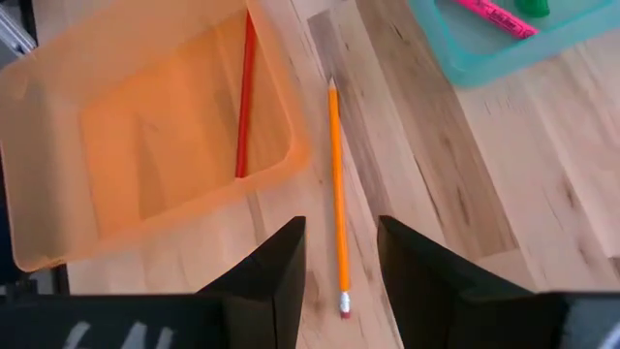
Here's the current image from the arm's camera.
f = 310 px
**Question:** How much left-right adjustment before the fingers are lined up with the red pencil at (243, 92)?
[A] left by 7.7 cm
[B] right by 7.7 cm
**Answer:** A

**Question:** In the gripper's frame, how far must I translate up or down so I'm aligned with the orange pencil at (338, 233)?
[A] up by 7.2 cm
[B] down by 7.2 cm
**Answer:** B

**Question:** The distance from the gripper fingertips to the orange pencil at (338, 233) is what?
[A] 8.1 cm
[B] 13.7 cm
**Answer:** B

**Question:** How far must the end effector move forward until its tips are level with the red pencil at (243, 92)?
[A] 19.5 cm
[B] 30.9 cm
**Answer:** A

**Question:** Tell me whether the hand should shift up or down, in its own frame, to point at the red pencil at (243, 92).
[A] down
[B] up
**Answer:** B

